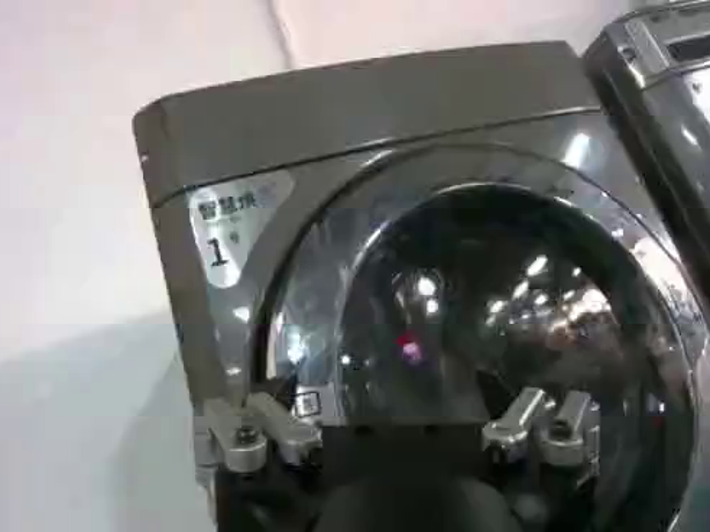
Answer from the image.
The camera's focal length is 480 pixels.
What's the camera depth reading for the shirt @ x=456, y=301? no shirt in view
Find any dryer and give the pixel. x=355, y=107
